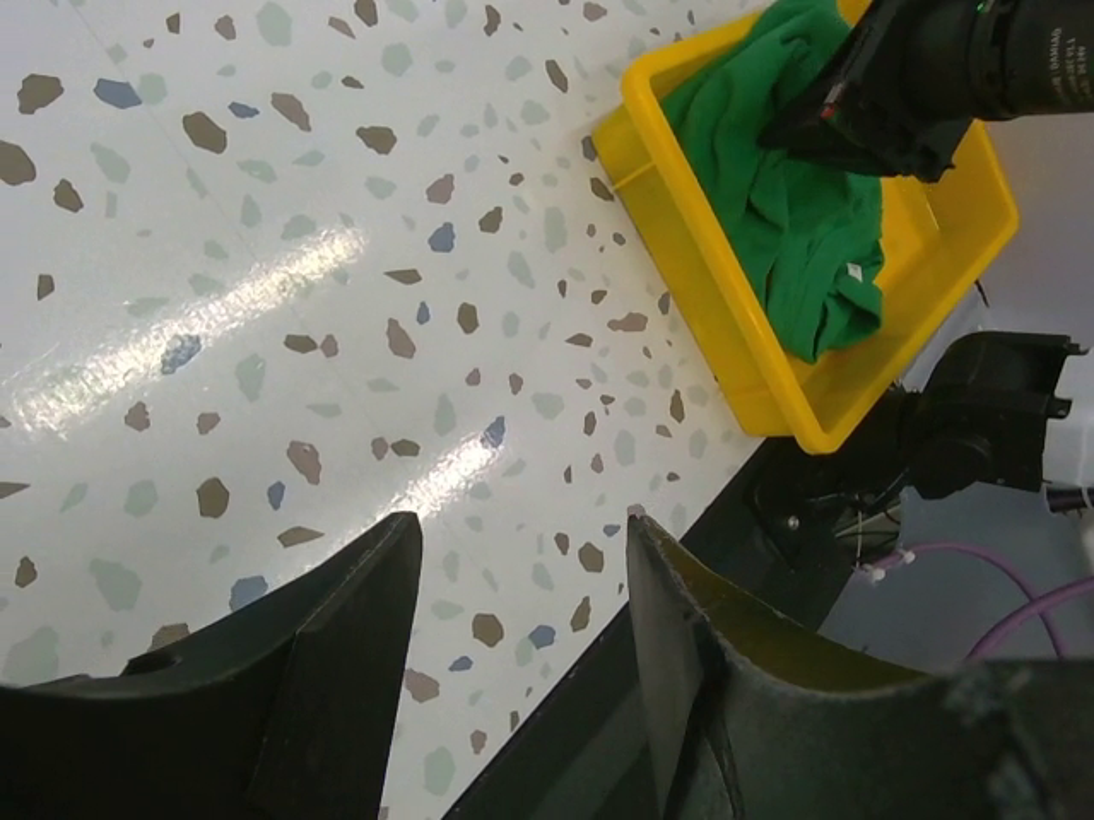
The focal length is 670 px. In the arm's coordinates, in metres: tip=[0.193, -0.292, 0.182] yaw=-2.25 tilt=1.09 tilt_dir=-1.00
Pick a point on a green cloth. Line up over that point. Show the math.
Green cloth: at (799, 221)
Going straight down, the gripper lands at: (332, 525)
Gap right in the image ≈ 0.304 m
Gap up in the image ≈ 0.211 m
Image right, in the arm's axes = (cos(yaw), sin(yaw)) = (cos(-2.25), sin(-2.25)) = (-0.628, -0.778)
Image up, in the arm's axes = (-sin(yaw), cos(yaw)) = (0.778, -0.628)
Move = gap right × image right + gap up × image up = 0.304 × (-0.628, -0.778) + 0.211 × (0.778, -0.628) = (-0.027, -0.369) m
Goal = tip + move = (0.193, -0.292) + (-0.027, -0.369) = (0.166, -0.661) m
Distance to move = √((-0.027)² + (-0.369)²) = 0.370 m
Lined up already (within 0.02 m)? 0.370 ≥ 0.02, so no
